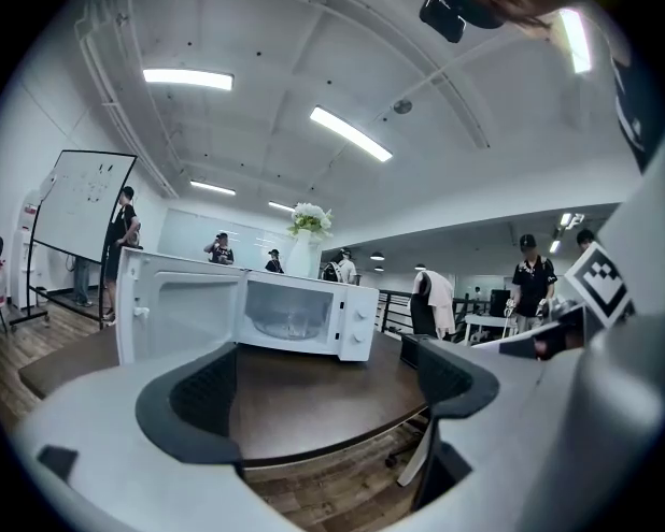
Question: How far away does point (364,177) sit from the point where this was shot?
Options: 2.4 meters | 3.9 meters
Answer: 3.9 meters

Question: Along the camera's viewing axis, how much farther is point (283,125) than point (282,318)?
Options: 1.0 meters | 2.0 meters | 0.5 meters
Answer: 2.0 meters

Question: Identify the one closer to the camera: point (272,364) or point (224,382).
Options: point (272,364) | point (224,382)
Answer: point (224,382)

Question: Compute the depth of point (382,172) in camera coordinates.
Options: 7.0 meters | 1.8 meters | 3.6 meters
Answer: 3.6 meters

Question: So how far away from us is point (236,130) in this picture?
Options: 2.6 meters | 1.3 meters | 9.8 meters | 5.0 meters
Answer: 2.6 meters

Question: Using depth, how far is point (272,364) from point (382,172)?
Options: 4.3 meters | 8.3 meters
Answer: 4.3 meters

